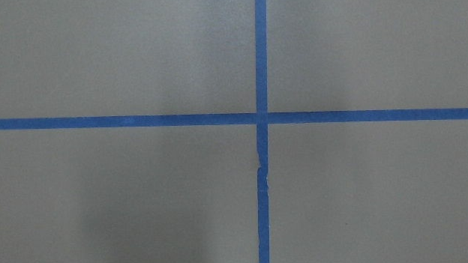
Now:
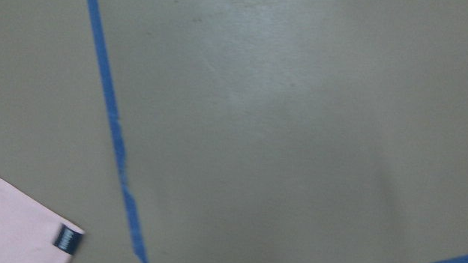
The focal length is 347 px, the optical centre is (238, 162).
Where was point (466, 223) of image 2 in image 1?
[100, 93]
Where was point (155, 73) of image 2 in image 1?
out of view
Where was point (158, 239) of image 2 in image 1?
out of view
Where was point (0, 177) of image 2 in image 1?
out of view
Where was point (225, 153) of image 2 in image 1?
out of view
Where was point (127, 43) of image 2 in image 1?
out of view
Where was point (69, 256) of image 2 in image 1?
out of view
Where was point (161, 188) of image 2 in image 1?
out of view
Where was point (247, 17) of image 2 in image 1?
out of view
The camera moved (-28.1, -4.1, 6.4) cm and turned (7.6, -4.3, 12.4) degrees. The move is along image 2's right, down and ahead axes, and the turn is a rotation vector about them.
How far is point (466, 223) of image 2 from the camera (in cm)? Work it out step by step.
Match in image 1: (100, 93)
Lens distortion: small
Corrected for the turn = (100, 93) rotated by (-7.6, 4.3, -12.4) degrees = (124, 168)
Disparity in x = 124 - 466 = -342 px
Pixels from centre = 124 - 238 = -114 px
Depth = (focal length * move right - pixels from centre * move ahead) / disparity = (347 * (-28.1) - (-114) * 6.4) / (-342) = (-9750.7 - (-729.6)) / (-342) = -9021.1 / (-342) = 26.4 cm
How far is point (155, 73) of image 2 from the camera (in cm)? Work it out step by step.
Match in image 1: out of view, so can't triangulate
Depth ~ 30.4 cm
